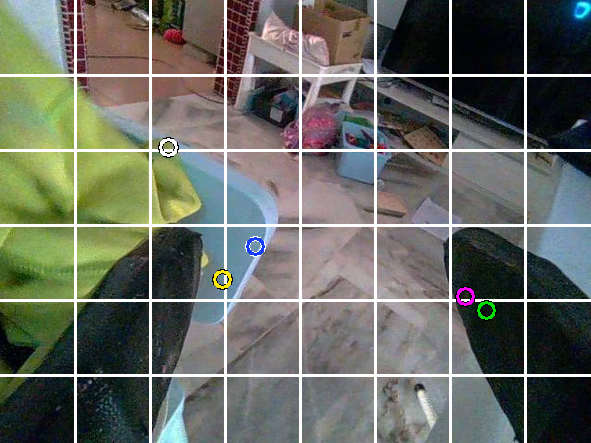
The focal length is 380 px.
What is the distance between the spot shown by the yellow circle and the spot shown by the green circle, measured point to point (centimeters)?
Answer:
35.1
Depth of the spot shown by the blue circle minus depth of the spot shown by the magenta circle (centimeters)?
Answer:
29.0
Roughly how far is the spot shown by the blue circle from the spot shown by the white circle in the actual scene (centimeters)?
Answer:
13.1
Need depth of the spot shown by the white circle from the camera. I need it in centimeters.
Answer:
36.4
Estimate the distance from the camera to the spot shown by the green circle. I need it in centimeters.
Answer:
8.2
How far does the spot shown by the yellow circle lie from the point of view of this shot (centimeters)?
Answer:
40.8
